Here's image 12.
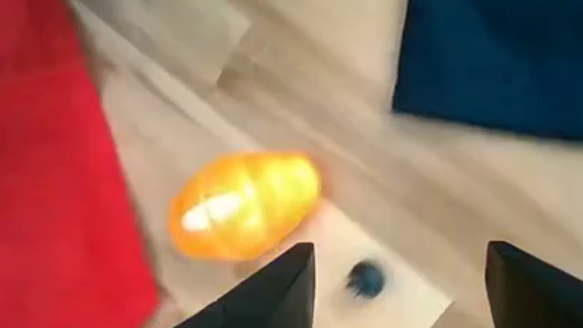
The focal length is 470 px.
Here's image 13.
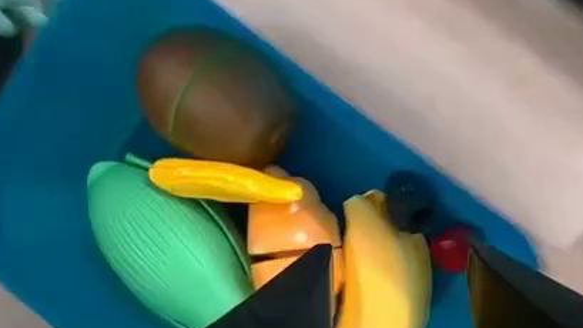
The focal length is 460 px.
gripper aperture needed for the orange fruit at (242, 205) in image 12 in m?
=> 0.060
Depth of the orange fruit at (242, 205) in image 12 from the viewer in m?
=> 0.180
